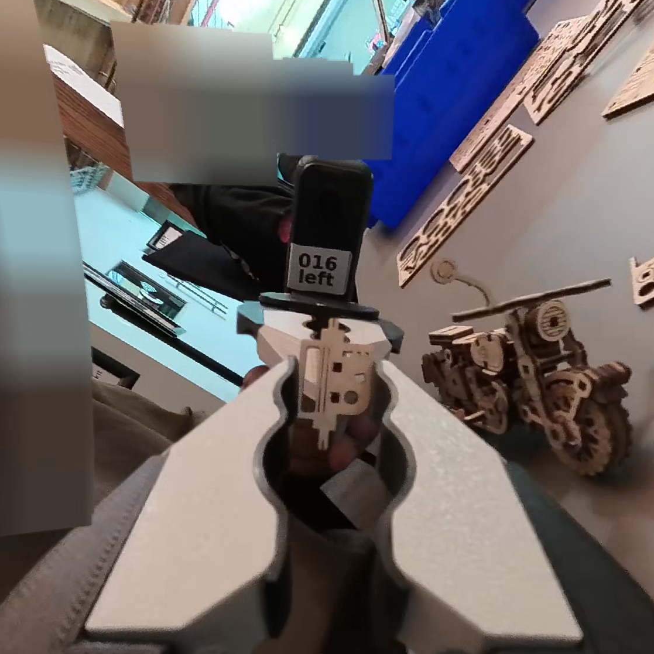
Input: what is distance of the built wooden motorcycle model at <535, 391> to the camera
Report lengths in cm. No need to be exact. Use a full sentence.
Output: The depth of the built wooden motorcycle model at <535, 391> is 16 centimetres.
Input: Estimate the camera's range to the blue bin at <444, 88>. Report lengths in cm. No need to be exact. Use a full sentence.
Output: Relative to the camera, the blue bin at <444, 88> sits at a depth of 61 centimetres.
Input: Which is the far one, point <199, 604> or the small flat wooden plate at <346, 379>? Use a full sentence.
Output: Of point <199, 604> and the small flat wooden plate at <346, 379>, the more remote from the camera is the small flat wooden plate at <346, 379>.
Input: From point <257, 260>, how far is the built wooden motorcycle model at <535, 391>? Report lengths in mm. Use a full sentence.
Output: Between point <257, 260> and the built wooden motorcycle model at <535, 391>, the distance is 1187 millimetres.
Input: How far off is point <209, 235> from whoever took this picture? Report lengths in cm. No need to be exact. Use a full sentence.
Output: The camera is separated from point <209, 235> by 132 centimetres.
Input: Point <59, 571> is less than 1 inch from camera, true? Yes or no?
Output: no
